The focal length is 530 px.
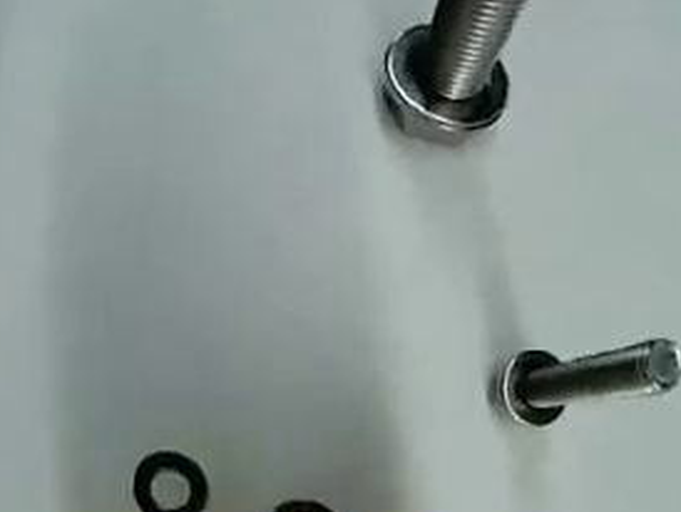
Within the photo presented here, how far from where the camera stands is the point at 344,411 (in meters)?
0.128

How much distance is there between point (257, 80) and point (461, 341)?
0.098 metres

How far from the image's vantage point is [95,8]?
6.42 inches

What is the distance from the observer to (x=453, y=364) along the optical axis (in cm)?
13.4

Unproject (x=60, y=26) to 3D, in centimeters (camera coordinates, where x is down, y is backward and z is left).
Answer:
(-8.8, -16.0, 9.9)

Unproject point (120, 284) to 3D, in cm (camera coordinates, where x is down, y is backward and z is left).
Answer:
(0.7, -13.3, 5.9)

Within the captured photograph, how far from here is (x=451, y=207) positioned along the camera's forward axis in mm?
148

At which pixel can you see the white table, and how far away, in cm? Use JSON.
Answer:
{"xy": [78, 160], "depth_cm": 14.3}

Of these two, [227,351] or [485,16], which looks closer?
[485,16]

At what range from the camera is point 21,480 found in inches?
4.45

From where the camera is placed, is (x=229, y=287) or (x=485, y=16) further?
(x=229, y=287)

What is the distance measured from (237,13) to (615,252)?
14.6cm

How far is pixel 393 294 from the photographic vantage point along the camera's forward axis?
138 millimetres

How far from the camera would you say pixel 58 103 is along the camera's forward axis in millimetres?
149

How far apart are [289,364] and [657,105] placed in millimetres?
167

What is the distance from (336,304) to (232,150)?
0.177ft

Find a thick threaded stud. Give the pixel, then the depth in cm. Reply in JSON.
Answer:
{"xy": [463, 23], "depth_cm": 11.3}

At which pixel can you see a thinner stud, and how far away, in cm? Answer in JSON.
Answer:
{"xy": [587, 379], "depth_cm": 9.9}

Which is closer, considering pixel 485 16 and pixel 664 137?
pixel 485 16

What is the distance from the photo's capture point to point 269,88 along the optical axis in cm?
15.5
